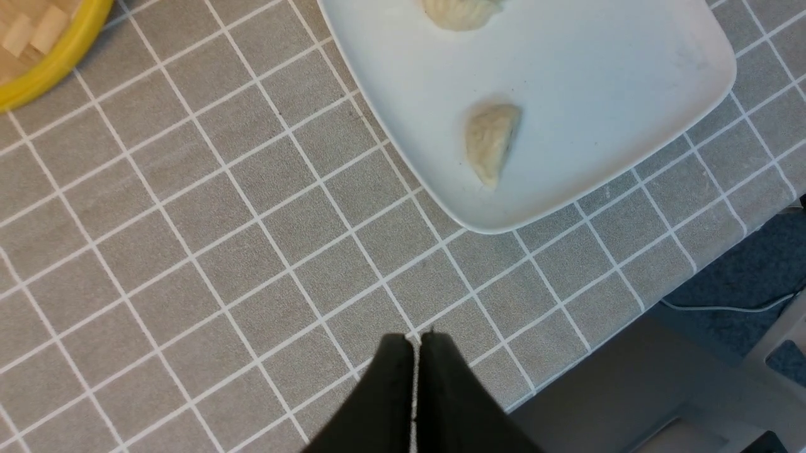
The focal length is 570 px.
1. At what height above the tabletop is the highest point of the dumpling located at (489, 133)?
28 millimetres
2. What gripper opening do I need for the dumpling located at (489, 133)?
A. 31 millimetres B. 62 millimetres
A. 31 millimetres
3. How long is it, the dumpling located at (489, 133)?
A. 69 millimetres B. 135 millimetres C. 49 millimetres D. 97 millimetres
C. 49 millimetres
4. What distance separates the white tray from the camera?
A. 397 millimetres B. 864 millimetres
A. 397 millimetres
